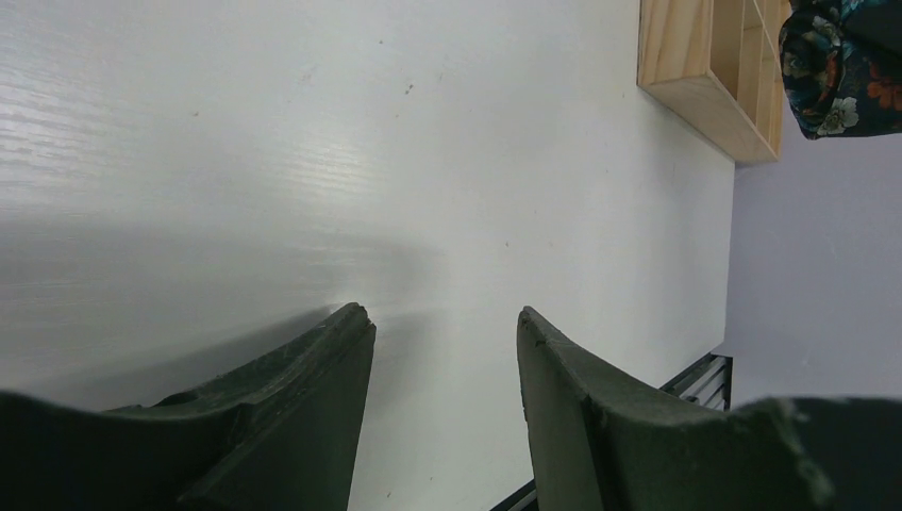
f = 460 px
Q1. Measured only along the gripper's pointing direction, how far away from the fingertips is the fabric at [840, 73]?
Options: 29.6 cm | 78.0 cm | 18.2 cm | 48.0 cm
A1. 18.2 cm

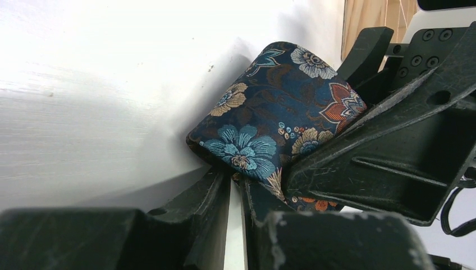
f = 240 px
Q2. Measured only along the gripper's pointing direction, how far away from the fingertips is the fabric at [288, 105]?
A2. 0.6 cm

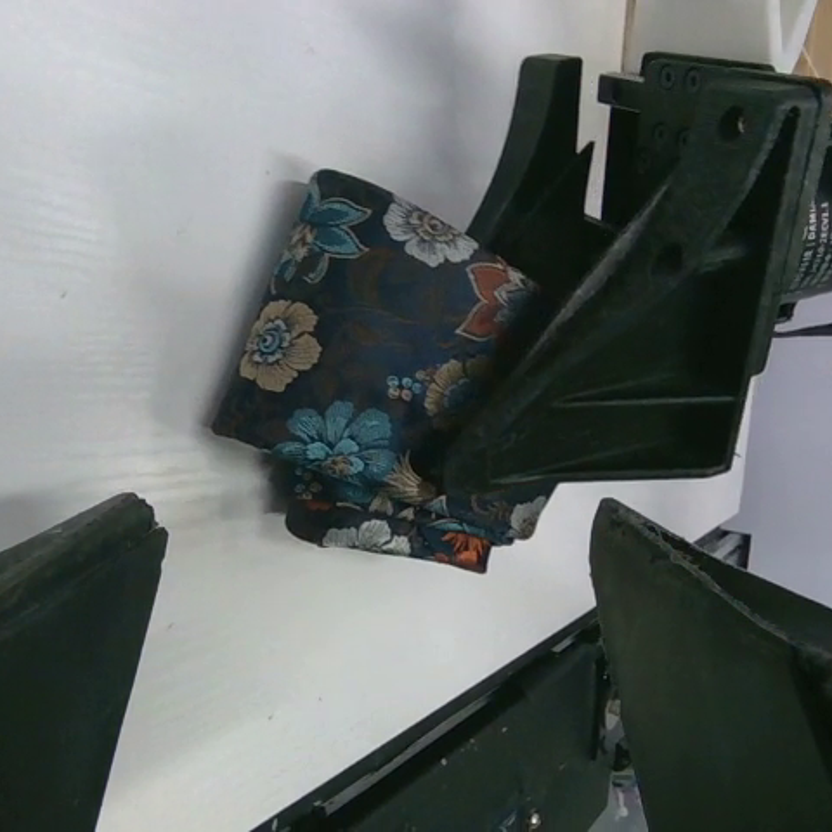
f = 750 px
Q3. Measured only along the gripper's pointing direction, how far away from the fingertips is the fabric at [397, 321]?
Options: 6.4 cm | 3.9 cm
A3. 6.4 cm

